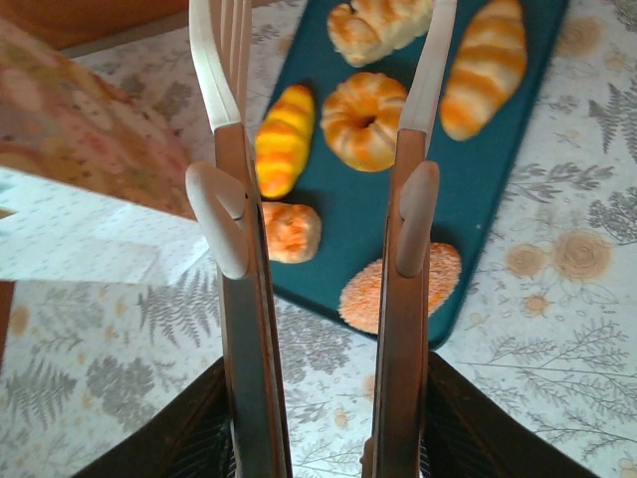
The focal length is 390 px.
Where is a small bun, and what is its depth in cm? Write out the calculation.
Location: (294, 232)
Edges: (292, 204), (292, 263)
Span in pixels = 263 - 204 = 59 px
Actual span ≈ 5.9 cm
Depth = focal length × actual span / span in pixels = 390 × 5.9 / 59 = 39.0 cm
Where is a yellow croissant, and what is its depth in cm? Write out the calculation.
Location: (284, 139)
Edges: (274, 199), (292, 86)
Span in pixels = √((292 - 274)² + (199 - 86)²) = 114 px
Actual span ≈ 12.4 cm
Depth = focal length × actual span / span in pixels = 390 × 12.4 / 114 = 42.4 cm
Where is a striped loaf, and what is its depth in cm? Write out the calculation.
Location: (485, 65)
Edges: (455, 60), (521, 82)
Span in pixels = √((521 - 455)² + (82 - 60)²) = 70 px
Actual span ≈ 6.0 cm
Depth = focal length × actual span / span in pixels = 390 × 6.0 / 70 = 33.4 cm
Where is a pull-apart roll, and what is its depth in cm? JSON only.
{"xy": [383, 24], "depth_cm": 36.8}
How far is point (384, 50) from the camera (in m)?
0.39
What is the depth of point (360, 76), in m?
0.36
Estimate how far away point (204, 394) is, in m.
0.07
